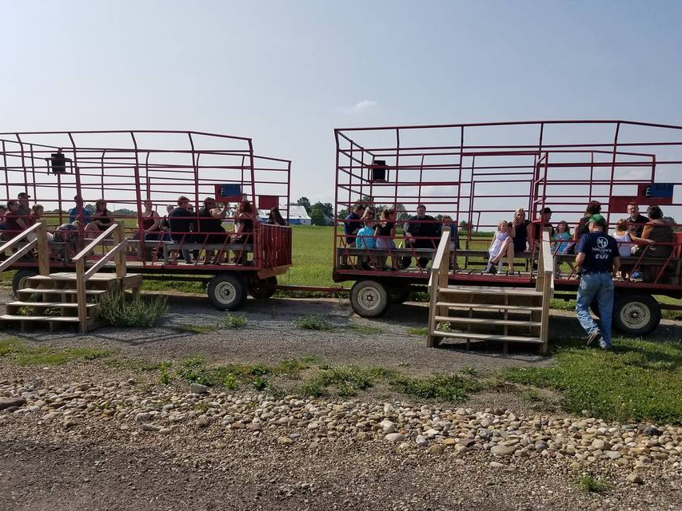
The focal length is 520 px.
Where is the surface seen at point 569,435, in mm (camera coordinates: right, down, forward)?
(1981, 1562, 4492)

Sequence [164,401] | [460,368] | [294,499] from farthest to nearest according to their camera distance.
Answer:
1. [460,368]
2. [164,401]
3. [294,499]

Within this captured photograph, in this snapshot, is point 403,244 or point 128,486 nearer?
point 128,486

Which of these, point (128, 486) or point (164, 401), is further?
point (164, 401)

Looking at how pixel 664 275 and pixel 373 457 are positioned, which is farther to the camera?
pixel 664 275

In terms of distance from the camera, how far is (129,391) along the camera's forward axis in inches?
215

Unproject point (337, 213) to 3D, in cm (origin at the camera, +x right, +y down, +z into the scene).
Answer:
(-8, -82, 1021)

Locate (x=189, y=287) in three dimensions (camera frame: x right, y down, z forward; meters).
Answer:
(-3.87, 0.83, 13.38)

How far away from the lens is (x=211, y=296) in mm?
10740

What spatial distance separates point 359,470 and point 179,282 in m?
11.0

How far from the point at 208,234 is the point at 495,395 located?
6.83 m

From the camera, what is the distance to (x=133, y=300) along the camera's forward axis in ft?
30.8

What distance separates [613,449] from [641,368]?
8.62 feet

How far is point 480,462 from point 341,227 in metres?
8.19

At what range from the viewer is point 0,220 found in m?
11.5

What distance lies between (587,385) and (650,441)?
1.30m

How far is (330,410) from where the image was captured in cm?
495

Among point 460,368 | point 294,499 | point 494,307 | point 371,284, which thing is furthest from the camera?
point 371,284

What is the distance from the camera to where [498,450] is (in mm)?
4171

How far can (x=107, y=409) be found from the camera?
496cm

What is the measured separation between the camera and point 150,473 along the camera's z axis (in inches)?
151

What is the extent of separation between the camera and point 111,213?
1183cm

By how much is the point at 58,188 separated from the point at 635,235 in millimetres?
11598
